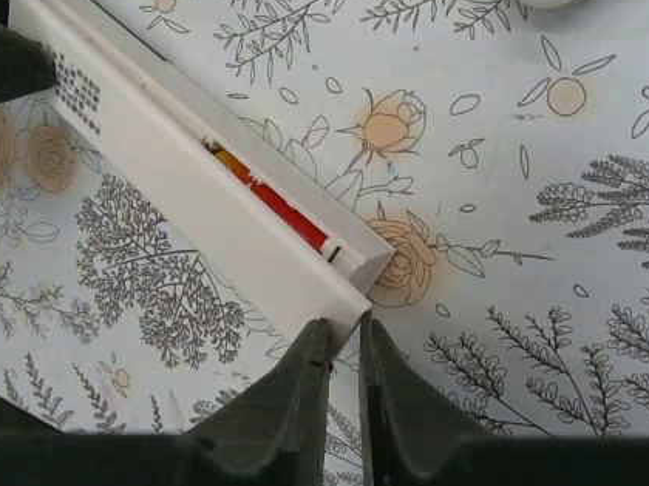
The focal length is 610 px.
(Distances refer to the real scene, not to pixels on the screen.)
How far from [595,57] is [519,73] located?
18mm

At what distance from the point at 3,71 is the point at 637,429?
19.9 centimetres

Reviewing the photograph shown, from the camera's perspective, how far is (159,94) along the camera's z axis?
179 mm

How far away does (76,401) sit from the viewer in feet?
0.832

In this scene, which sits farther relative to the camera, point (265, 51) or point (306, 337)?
point (265, 51)

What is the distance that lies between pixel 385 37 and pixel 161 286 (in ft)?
0.385

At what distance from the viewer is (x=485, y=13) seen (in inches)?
6.04

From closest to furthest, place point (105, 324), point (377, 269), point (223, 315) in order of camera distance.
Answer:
1. point (377, 269)
2. point (223, 315)
3. point (105, 324)

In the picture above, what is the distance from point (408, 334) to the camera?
17.6cm

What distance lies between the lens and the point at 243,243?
0.544 ft

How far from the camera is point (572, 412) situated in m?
0.156

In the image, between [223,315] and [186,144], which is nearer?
[186,144]

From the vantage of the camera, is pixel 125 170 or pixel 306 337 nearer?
pixel 306 337

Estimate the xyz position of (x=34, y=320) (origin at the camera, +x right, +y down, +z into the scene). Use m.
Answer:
(-0.122, 0.033, 0.259)

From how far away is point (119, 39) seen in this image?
0.194 metres

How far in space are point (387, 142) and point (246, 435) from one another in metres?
0.109

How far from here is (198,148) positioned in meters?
0.170

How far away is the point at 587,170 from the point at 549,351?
0.157 feet

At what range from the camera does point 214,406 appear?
9.1cm

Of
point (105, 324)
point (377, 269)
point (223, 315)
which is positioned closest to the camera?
point (377, 269)

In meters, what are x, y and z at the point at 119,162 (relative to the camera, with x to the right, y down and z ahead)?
(-0.062, -0.024, 0.188)

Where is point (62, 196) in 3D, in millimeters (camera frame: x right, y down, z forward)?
(-102, -18, 240)

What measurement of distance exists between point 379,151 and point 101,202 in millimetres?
115
